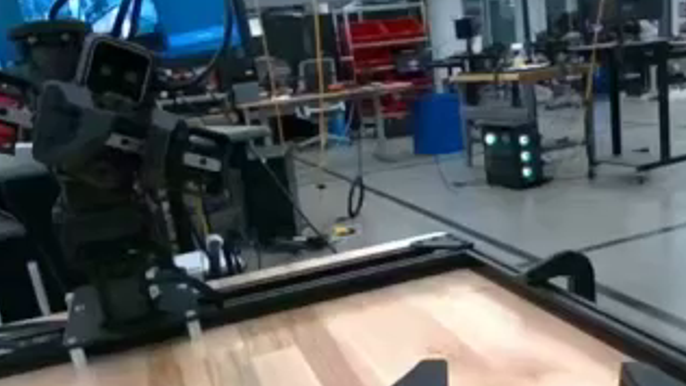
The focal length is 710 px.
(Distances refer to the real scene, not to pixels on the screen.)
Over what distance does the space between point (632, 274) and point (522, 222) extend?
46.37 inches

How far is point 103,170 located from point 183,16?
647 mm

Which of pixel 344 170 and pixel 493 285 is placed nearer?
pixel 493 285

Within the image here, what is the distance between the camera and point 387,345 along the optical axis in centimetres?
63.5

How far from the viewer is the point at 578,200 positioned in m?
4.579

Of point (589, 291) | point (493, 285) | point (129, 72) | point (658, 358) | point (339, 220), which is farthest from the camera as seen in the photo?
point (339, 220)

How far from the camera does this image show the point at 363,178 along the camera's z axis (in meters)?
6.030

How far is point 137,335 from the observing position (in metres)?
0.723

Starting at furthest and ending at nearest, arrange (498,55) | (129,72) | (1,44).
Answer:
(498,55), (1,44), (129,72)

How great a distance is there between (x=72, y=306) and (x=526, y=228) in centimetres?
355.8

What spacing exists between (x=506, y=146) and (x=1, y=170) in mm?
4482

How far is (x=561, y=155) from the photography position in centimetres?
578.4

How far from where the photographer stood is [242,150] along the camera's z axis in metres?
0.666

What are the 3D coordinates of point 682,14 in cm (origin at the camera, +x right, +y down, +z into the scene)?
(278.7, -148.9, 557.1)

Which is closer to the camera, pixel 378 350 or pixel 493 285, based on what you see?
pixel 378 350

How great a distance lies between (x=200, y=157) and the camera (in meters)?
0.620

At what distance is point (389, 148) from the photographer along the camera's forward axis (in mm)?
6970

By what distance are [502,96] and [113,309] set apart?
5.491 m

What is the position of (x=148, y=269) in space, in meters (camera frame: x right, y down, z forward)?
(-0.193, 0.080, 0.754)

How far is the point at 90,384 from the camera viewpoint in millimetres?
656

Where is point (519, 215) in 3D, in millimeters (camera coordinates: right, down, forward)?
(1120, 141, 4357)

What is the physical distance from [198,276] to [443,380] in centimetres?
78.2

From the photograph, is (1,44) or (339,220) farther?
(339,220)
